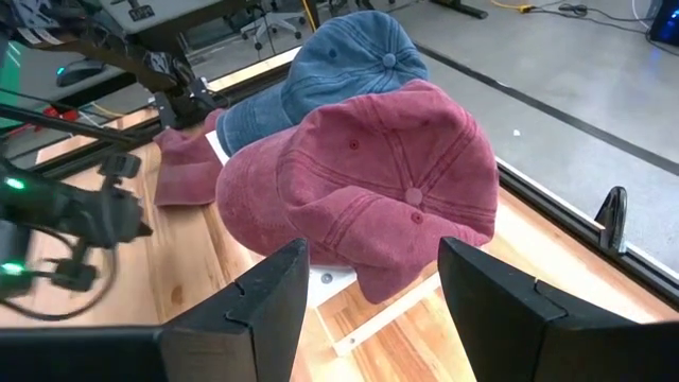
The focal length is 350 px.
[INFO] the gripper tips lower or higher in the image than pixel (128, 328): higher
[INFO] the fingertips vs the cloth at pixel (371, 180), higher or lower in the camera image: lower
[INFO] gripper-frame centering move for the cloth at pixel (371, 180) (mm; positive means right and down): (12, 43)
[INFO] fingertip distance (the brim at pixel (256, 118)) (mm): 321
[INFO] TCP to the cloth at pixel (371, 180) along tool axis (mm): 194
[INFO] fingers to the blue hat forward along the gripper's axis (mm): 329
